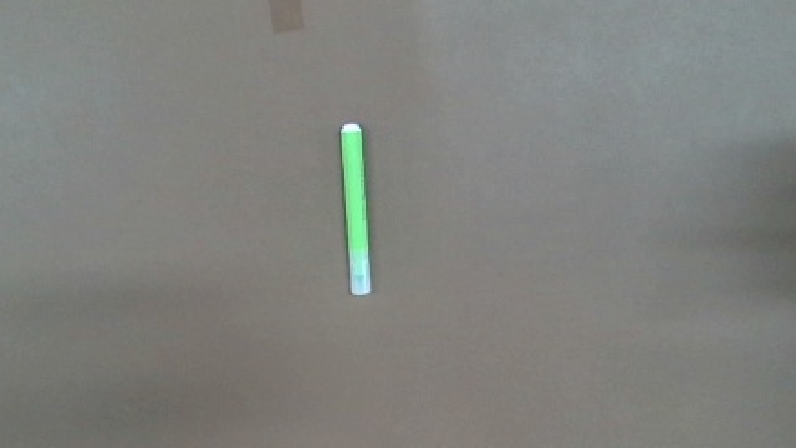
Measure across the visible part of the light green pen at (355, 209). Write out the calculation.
True span ≈ 13.2 cm
Edge pixels: (351, 124), (360, 293)
Span in the image = √((360 − 351)² + (293 − 124)²) = 169 px
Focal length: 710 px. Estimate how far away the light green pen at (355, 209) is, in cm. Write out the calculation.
Depth = focal length × true span ÷ span in the image = 710 × 13.2 ÷ 169 = 55.5 cm
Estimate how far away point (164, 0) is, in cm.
53.5
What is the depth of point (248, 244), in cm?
56.4
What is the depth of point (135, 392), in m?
0.588
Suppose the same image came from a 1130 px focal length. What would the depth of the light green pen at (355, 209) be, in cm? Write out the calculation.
Depth = focal length × true span ÷ span in the image = 1130 × 13.2 ÷ 169 = 88.3 cm
